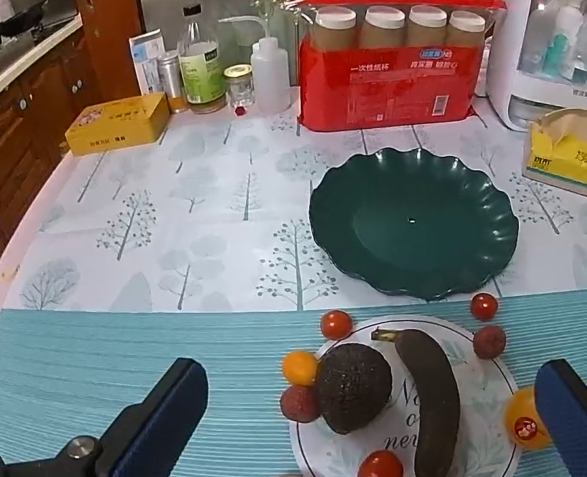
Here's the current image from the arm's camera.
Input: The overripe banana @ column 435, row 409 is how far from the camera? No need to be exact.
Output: 28 cm.
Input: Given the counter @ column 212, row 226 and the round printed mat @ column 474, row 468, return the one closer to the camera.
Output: The round printed mat.
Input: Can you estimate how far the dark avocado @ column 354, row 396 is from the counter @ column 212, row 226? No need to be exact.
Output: 29 cm.
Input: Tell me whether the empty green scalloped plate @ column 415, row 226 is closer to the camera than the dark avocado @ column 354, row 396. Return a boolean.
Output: False
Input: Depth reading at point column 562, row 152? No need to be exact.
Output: 46 cm.
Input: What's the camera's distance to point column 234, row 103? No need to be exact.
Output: 69 cm.
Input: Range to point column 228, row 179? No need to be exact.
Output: 55 cm.
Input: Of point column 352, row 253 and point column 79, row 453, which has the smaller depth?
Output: Point column 79, row 453.
